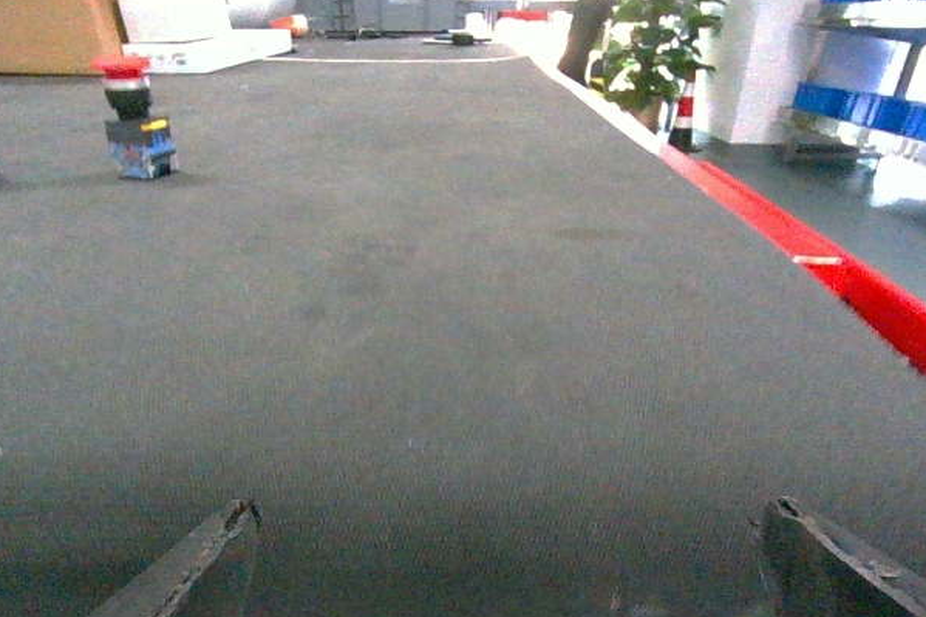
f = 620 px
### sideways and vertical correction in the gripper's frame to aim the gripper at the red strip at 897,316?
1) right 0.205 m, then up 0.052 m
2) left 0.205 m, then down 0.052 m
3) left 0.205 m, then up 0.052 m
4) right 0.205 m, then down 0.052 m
4) right 0.205 m, then down 0.052 m

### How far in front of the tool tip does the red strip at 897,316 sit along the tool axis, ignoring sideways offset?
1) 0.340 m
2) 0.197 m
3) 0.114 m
2) 0.197 m

